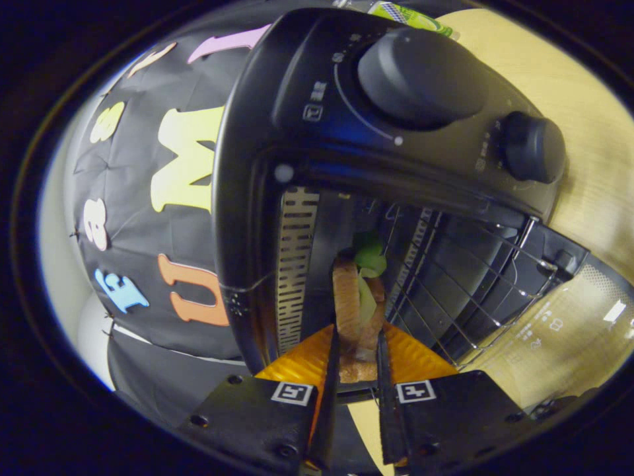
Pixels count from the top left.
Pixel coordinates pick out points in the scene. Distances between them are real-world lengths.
Query: What's the distance between point [235, 306] and point [189, 157]?
Result: 58 centimeters
Query: which is nearer, point [189, 157] or point [212, 274]
Result: Point [189, 157]
Query: Determine whether point [188, 334] is positioned at a distance of less than 37 centimeters from the camera.
Result: Nope
Query: Which is nearer in depth, point [235, 306] or point [178, 269]?
Result: Point [235, 306]
Query: whats closer to the camera point [246, 294] or point [193, 276]
Result: Point [246, 294]
Query: Say how far point [212, 274] is from point [193, 276].
Result: 8 centimeters
Query: What is the distance between point [246, 294] and point [188, 334], measured point to point?
Result: 93 centimeters
